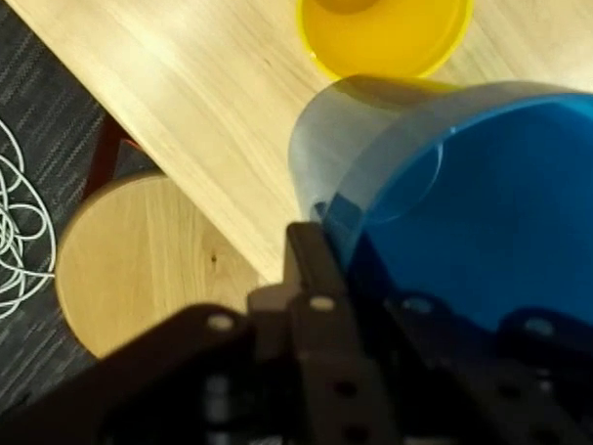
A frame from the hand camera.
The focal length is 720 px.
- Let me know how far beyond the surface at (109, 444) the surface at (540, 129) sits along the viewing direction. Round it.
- 0.13 m
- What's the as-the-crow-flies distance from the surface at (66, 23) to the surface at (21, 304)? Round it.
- 1.39 m
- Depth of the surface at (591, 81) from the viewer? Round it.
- 0.52 m
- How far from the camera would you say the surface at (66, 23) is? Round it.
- 0.48 m
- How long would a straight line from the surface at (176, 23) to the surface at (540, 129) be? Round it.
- 0.32 m
